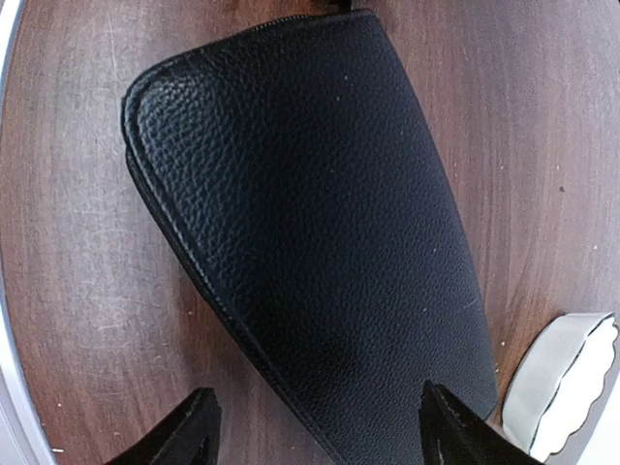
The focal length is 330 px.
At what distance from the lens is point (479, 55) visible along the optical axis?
0.151 meters

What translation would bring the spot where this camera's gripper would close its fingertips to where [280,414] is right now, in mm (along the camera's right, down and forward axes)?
(-18, 33, 47)

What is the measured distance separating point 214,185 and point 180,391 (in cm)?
9.7

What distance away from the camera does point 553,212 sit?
19.2 centimetres

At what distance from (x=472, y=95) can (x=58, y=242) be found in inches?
8.05

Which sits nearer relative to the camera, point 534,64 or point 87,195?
point 87,195

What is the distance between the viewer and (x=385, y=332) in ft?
0.361

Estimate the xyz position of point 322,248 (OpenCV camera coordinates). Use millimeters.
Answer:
(2, 5, 96)

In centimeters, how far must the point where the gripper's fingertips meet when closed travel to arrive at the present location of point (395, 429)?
5.3

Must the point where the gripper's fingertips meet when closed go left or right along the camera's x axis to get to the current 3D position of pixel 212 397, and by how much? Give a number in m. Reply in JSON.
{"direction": "left", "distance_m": 0.034}

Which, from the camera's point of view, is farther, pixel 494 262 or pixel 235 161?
pixel 494 262

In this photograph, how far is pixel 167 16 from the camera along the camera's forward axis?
0.100 metres

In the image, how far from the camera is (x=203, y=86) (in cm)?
7.5

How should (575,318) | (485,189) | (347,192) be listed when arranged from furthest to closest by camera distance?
(575,318) → (485,189) → (347,192)

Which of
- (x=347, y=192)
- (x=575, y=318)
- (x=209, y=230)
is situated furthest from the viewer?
(x=575, y=318)

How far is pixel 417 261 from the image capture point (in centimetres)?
11.6

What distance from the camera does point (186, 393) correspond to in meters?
0.123

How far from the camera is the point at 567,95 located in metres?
0.187

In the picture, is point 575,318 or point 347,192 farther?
point 575,318

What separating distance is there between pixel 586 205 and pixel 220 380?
29.7cm

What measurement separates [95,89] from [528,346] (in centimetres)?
30.3

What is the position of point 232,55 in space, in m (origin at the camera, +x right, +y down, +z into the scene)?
(-0.022, -0.047, 0.078)

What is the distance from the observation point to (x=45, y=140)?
91 mm

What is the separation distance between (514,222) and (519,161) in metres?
0.038

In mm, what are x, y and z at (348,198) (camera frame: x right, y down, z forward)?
(10, -10, 100)

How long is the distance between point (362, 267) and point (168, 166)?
6.5 centimetres

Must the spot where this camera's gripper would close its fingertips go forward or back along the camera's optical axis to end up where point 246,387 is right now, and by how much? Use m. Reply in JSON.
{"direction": "forward", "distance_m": 0.040}
